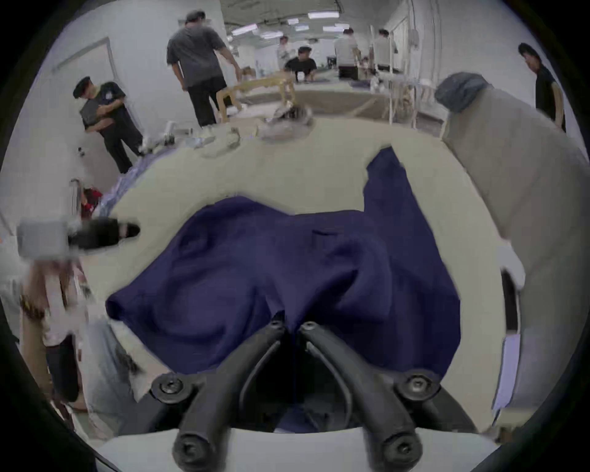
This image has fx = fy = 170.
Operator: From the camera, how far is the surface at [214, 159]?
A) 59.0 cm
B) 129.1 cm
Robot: A
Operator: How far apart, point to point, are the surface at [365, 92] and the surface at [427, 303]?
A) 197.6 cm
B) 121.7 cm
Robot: A
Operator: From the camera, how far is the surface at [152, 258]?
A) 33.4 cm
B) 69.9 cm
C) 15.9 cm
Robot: A
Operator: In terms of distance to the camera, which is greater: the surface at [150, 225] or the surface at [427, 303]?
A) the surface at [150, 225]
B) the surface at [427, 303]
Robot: A
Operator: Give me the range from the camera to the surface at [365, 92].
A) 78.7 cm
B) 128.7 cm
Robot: B
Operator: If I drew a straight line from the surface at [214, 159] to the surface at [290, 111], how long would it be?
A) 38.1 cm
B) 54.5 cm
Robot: A
